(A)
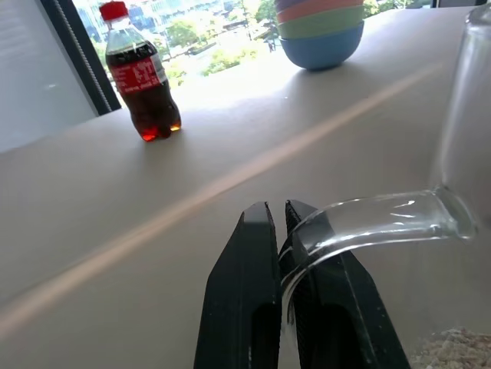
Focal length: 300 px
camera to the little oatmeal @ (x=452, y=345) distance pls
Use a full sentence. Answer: The estimated depth of the little oatmeal @ (x=452, y=345) from the camera is 11.2 cm.
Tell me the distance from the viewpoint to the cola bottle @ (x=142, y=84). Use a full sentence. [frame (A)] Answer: The cola bottle @ (x=142, y=84) sits 32.3 cm from the camera.
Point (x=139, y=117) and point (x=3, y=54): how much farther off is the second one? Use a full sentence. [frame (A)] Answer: Subtracting the depth of point (x=139, y=117) from that of point (x=3, y=54) gives 24.8 cm.
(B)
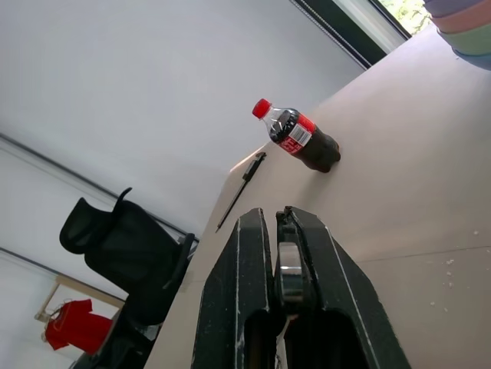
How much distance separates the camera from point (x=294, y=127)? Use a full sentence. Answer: Point (x=294, y=127) is at a depth of 43.8 cm.
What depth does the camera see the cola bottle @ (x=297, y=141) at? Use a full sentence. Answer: The camera sees the cola bottle @ (x=297, y=141) at a depth of 44.3 cm.
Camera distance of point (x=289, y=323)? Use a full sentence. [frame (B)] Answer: The distance from the camera to point (x=289, y=323) is 6.3 cm.
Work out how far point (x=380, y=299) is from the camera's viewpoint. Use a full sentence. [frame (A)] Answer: Point (x=380, y=299) sits 6.2 cm from the camera.
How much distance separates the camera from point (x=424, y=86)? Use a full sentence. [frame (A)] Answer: The z-distance from the camera to point (x=424, y=86) is 31.9 cm.
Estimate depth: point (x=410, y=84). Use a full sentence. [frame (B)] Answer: The range from the camera to point (x=410, y=84) is 41.6 cm.
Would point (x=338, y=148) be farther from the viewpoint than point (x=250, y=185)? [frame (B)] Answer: no
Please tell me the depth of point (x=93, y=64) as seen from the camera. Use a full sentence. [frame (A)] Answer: Along the camera's viewing axis, point (x=93, y=64) is 66.5 cm out.
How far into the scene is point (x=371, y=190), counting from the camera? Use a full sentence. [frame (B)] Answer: The distance between the camera and point (x=371, y=190) comes out to 37.0 cm.
